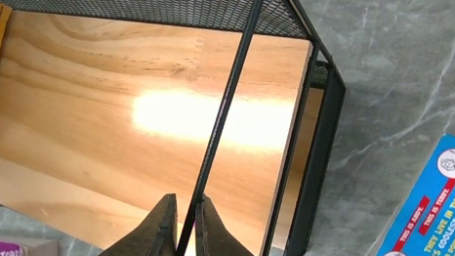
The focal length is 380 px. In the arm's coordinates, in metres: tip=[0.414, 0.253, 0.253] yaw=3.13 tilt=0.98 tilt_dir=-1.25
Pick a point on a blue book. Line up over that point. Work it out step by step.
Blue book: pixel (444, 235)
Where the gripper would land: (248, 193)
Gap right in the image ≈ 0.108 m
Gap up in the image ≈ -0.039 m
Image right, in the arm's axes = (cos(yaw), sin(yaw)) = (cos(3.13), sin(3.13)) = (-1.000, 0.012)
Image up, in the arm's axes = (-sin(yaw), cos(yaw)) = (-0.012, -1.000)
Move = gap right × image right + gap up × image up = 0.108 × (-1.000, 0.012) + (-0.039) × (-0.012, -1.000) = (-0.108, 0.040) m
New position = tip + move = (0.414, 0.253) + (-0.108, 0.040) = (0.306, 0.293) m
Length of the move = √((-0.108)² + 0.040²) = 0.115 m
Already lined up (within 0.02 m)? 0.115 ≥ 0.02, so no
